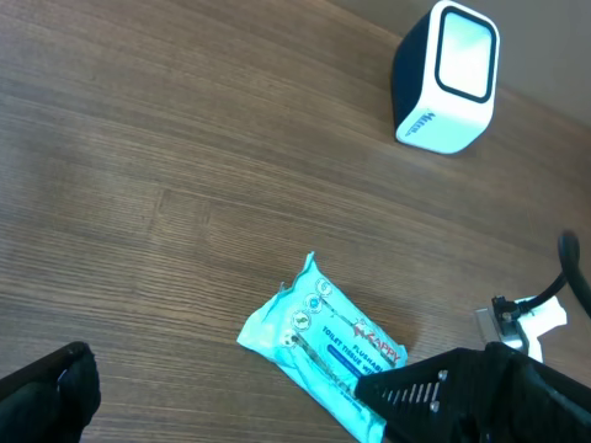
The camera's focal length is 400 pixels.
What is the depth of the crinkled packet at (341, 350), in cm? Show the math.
Actual size ≈ 6.9 cm
Edge pixels: (305, 389), (370, 320)
Apparent size = √((370 − 305)² + (389 − 320)²) = 95 px
Depth = focal length × actual size ÷ apparent size = 400 × 6.9 ÷ 95 = 29.1 cm
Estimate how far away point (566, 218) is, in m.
0.491
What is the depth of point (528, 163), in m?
0.500
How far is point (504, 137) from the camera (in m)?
0.498
